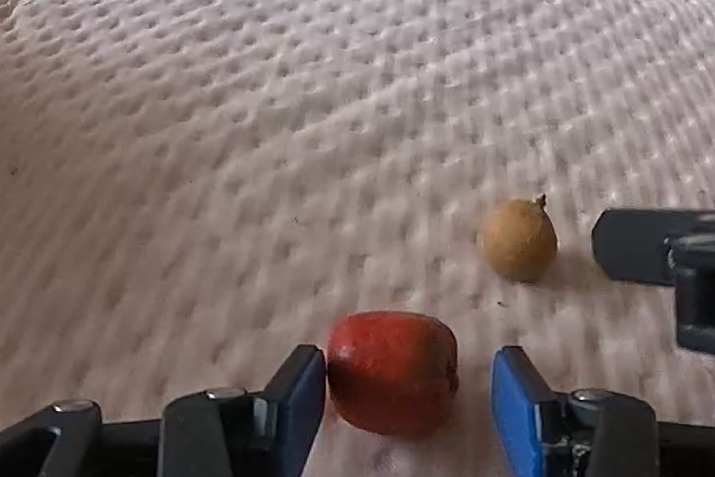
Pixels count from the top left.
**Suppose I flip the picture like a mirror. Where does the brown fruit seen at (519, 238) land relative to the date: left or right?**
left

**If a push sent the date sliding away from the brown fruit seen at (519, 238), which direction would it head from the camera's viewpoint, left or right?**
left

